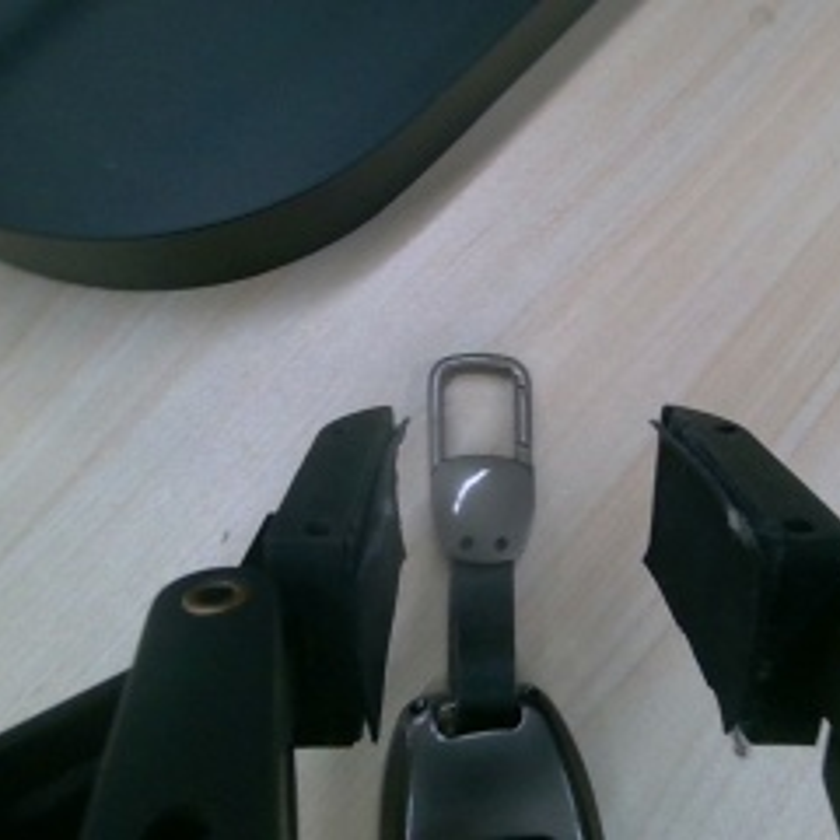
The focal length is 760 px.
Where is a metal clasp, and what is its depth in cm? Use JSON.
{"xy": [484, 484], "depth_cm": 14.8}
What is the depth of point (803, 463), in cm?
16.5
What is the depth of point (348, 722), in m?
0.08
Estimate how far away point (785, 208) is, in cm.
17.4
